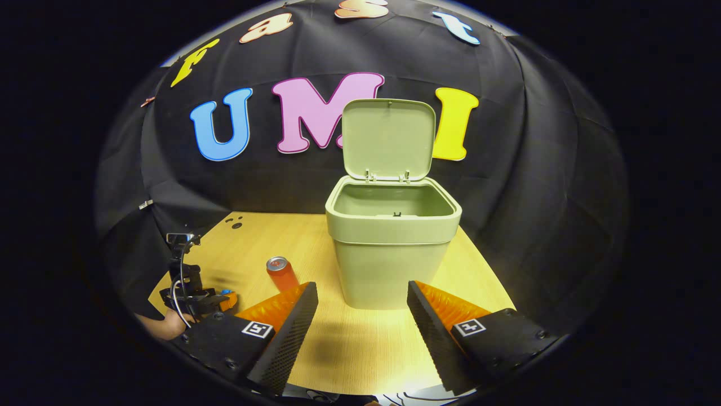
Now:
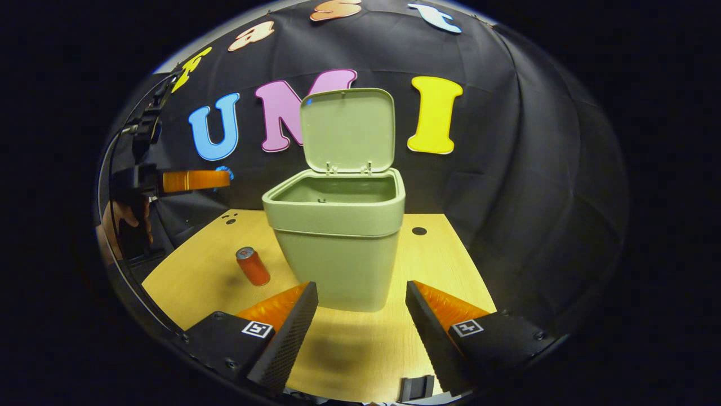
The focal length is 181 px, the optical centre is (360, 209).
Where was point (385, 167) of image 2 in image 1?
[421, 176]
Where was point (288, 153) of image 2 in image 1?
[306, 155]
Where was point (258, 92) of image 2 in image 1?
[275, 89]
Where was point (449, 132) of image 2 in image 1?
[463, 141]
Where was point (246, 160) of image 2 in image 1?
[255, 160]
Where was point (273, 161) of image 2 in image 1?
[288, 163]
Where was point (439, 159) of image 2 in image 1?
[450, 165]
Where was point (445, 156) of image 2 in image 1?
[457, 162]
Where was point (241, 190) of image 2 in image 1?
[246, 192]
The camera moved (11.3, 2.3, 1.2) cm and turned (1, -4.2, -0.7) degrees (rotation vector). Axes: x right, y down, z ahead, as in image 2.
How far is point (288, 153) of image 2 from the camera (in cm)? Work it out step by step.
Same point in image 1: (306, 155)
Lens distortion: too large to triangulate
Depth by eye ≈ 57.4 cm
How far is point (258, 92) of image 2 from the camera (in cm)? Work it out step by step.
Same point in image 1: (275, 89)
Lens distortion: too large to triangulate
Depth by eye ≈ 41.5 cm
